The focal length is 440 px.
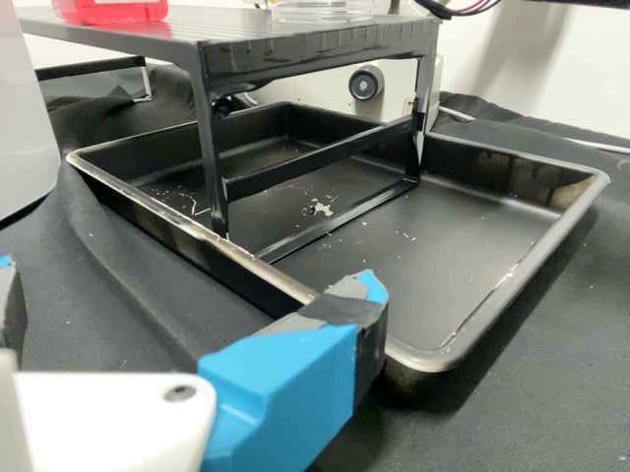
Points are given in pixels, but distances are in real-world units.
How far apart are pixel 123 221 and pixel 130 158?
9.6cm

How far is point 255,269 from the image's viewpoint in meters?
0.246

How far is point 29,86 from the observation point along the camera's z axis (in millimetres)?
376

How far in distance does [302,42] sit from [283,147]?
0.280 m

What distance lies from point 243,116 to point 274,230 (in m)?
0.213

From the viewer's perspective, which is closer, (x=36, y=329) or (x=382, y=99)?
(x=36, y=329)

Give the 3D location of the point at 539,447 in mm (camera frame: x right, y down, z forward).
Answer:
(102, 95, 201)

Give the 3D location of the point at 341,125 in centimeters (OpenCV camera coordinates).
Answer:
(3.3, -13.3, 51.9)

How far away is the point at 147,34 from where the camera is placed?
26.4 cm

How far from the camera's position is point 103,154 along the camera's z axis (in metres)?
0.417

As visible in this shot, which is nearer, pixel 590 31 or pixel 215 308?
pixel 215 308

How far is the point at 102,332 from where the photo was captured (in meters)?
0.262

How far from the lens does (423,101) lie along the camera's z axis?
1.356ft

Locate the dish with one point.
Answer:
[321,9]

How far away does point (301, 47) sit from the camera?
0.272m

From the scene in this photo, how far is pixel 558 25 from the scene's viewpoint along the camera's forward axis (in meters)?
0.589

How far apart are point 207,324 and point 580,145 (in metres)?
0.483

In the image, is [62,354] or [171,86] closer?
[62,354]
